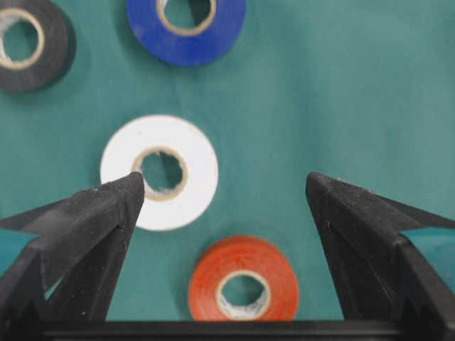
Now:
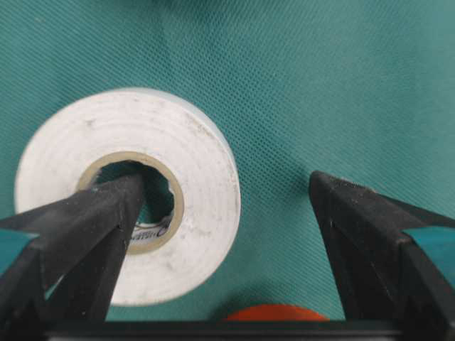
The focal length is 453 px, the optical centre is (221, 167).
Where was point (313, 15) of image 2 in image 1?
[253, 76]
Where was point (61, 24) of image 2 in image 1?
[123, 84]
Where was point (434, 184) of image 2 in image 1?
[325, 164]
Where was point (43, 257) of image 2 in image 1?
on the gripper
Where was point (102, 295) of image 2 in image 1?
on the gripper
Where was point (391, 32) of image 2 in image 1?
[295, 83]
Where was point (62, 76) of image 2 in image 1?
[123, 110]
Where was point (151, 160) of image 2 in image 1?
[171, 150]
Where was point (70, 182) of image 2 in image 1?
[129, 163]
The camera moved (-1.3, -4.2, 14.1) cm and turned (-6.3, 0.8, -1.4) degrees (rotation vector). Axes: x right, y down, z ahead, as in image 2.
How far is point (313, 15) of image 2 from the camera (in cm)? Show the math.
Match in image 1: (253, 76)
Lens distortion: small
With the camera's turn undone = (253, 76) rotated by (6.3, -0.8, 1.4) degrees = (250, 24)
Shift in x = 250 − 313 = -63 px
Pixels from centre = 250 − 221 = 29 px
Depth = (focal length × move right − pixels from centre × move ahead) ÷ shift = (453 × (-1.3) − 29 × 14.1) ÷ (-63) = (-588.9 − 408.9) ÷ (-63) = -997.8 ÷ (-63) = 15.8 cm
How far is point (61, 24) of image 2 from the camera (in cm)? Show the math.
Match in image 1: (123, 84)
Lens distortion: small
With the camera's turn undone = (123, 84) rotated by (6.3, -0.8, 1.4) degrees = (116, 28)
Shift in x = 116 − 61 = 55 px
Pixels from centre = 116 − 221 = -105 px
Depth = (focal length × move right − pixels from centre × move ahead) ÷ shift = (453 × (-1.3) − (-105) × 14.1) ÷ 55 = (-588.9 − (-1480.5)) ÷ 55 = 891.6 ÷ 55 = 16.2 cm
